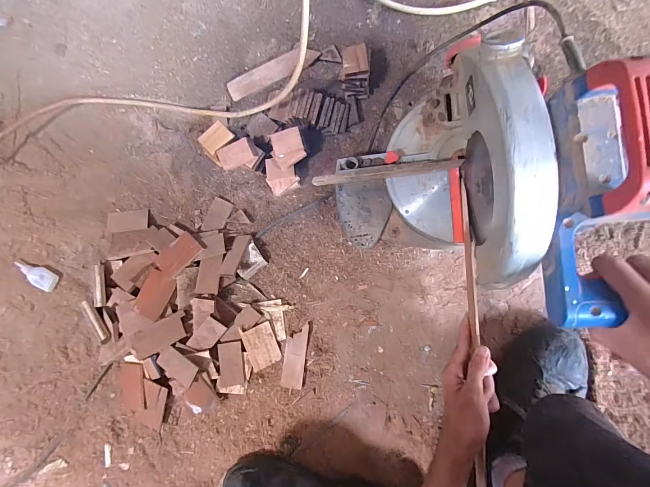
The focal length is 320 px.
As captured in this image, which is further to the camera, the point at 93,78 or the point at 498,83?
the point at 93,78

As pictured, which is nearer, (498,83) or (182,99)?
(498,83)

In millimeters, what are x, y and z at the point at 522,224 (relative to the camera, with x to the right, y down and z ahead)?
(176, -17, 282)

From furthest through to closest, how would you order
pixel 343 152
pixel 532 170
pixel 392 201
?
pixel 343 152 → pixel 392 201 → pixel 532 170

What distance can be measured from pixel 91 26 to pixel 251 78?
0.314 metres

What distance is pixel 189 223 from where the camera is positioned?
565 mm

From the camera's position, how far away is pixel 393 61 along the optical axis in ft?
1.720

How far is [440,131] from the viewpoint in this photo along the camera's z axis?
0.465 meters

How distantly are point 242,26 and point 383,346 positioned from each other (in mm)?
605

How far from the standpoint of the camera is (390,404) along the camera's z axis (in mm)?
506

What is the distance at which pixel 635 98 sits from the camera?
0.237 m

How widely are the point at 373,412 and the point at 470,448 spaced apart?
0.168m

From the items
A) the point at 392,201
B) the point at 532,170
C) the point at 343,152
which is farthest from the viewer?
the point at 343,152

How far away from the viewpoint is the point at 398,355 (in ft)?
1.688

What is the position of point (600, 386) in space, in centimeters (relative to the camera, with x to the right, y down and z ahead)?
(40.9, 21.2, 46.9)

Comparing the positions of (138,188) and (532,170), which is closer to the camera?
(532,170)

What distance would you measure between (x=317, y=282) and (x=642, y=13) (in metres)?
0.643

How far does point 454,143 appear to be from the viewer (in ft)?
1.496

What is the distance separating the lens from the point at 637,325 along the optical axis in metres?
0.265

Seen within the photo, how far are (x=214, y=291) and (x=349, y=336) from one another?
23.7cm

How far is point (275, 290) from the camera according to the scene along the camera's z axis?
542 mm

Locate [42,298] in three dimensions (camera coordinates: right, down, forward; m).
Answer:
(-0.523, 0.103, 0.587)

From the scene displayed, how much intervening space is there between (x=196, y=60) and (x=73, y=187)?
31.2cm
